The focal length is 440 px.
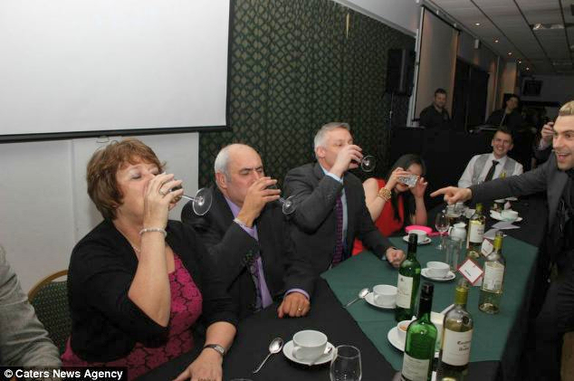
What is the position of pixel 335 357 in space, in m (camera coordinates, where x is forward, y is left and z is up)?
(1.17, -0.13, -0.44)

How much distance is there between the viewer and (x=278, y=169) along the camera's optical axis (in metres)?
4.59

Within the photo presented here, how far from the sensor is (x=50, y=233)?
2732mm

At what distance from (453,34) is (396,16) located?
3032 millimetres

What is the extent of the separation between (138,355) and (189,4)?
2678 millimetres

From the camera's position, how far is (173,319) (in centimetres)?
148

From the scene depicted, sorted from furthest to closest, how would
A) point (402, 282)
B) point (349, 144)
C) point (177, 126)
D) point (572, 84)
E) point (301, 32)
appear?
point (572, 84) → point (301, 32) → point (177, 126) → point (349, 144) → point (402, 282)

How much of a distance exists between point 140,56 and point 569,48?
39.7ft

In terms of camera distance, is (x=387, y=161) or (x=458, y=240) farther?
(x=387, y=161)

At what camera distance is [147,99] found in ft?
10.2

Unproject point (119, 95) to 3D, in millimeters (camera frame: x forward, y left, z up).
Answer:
(2930, 1112, 629)

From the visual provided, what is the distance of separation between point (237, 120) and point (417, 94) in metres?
4.74

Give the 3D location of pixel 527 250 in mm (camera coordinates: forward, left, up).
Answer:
(2588, -1405, -349)

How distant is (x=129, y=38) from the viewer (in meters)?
2.91

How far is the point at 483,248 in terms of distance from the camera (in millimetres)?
2354

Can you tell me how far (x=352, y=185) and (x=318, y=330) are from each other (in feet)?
4.26

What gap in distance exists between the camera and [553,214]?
3.10 metres

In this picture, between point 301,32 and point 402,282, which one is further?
point 301,32

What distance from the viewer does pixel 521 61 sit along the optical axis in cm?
1577

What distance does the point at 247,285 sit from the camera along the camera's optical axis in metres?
1.96

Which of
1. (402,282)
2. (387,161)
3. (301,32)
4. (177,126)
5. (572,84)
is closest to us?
(402,282)

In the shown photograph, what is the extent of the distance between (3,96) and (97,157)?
4.21 feet

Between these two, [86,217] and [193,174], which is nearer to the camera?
[86,217]
